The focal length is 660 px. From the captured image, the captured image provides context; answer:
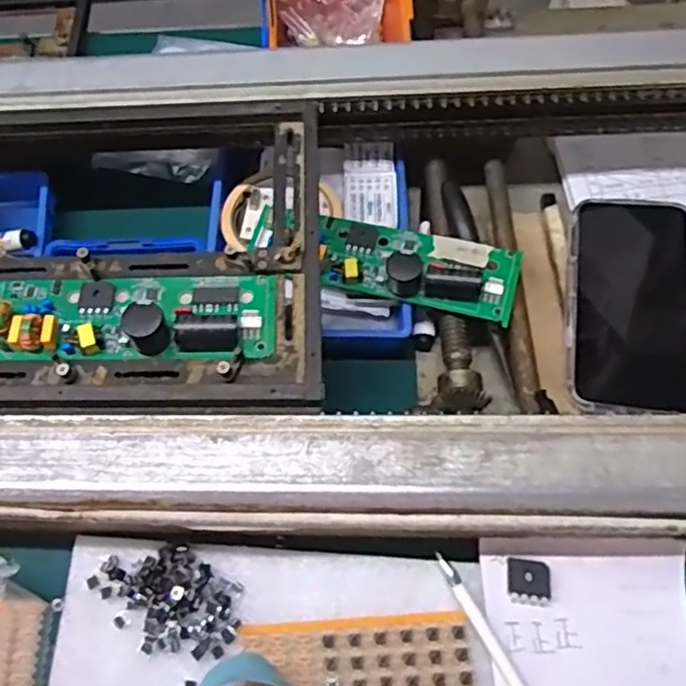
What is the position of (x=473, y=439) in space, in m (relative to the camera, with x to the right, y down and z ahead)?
(0.066, 0.050, 0.356)

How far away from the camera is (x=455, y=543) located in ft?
1.27

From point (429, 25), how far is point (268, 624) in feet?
1.75

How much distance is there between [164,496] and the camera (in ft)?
1.12

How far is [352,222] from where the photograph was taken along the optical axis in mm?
499

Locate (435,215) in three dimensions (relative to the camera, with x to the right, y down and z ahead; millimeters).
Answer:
(69, -99, 517)

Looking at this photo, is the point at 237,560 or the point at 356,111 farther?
the point at 356,111

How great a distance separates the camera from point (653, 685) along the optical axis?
1.196 feet

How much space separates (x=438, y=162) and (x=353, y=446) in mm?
278

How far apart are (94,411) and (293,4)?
38.2 cm

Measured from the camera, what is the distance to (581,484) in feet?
1.15

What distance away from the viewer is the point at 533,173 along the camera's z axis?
23.58 inches

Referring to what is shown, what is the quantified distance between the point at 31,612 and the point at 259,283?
0.23 meters

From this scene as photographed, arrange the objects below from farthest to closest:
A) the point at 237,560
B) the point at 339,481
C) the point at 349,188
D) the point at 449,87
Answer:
the point at 349,188 → the point at 449,87 → the point at 237,560 → the point at 339,481

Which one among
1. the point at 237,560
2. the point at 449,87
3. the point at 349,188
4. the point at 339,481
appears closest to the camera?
the point at 339,481

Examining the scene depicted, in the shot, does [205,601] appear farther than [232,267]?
No

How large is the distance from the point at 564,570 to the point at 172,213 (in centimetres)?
40.9

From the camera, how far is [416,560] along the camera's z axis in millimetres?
384

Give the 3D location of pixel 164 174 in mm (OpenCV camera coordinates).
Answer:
(-155, -147, 554)

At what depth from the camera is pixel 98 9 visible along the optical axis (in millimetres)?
1507

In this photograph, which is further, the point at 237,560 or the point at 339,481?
the point at 237,560

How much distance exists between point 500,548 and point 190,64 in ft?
1.33

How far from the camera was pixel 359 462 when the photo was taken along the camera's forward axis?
0.35m
